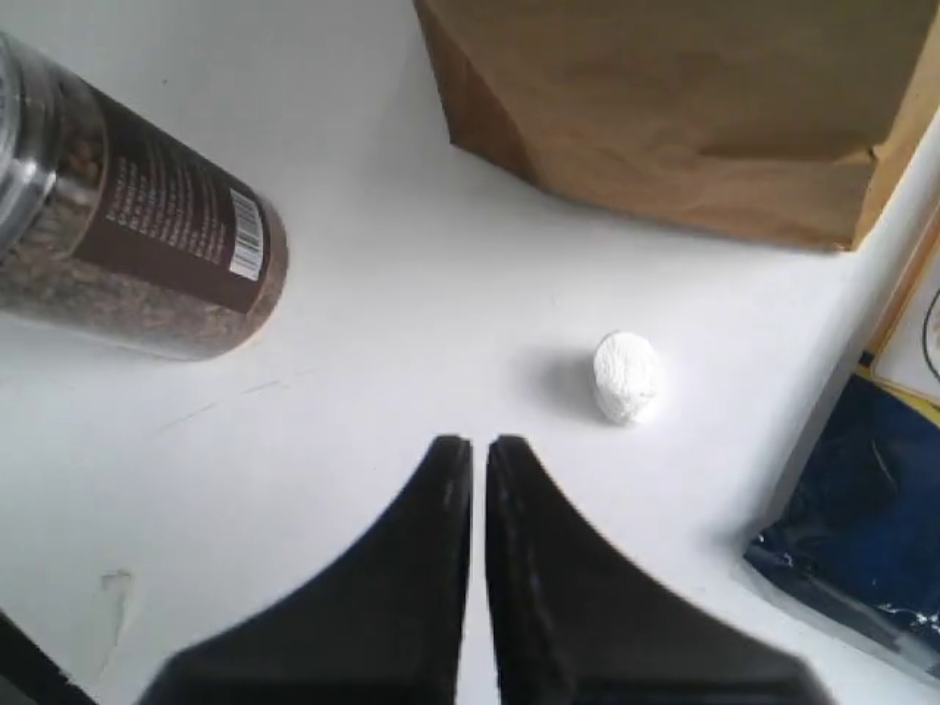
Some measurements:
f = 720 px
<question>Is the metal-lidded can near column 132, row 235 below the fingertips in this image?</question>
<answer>No.</answer>
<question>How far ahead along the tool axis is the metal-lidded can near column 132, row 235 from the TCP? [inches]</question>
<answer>That'd be 4.0 in.</answer>
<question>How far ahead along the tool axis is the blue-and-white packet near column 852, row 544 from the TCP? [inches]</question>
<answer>That'd be 2.2 in.</answer>
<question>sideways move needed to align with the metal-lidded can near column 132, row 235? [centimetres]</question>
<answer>Maybe 9.6 cm left.</answer>
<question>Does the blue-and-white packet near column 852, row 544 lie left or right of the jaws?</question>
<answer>Right, no doubt.</answer>
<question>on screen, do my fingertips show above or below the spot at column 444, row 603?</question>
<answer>The fingertips appear above the spot at column 444, row 603 in the image.</answer>
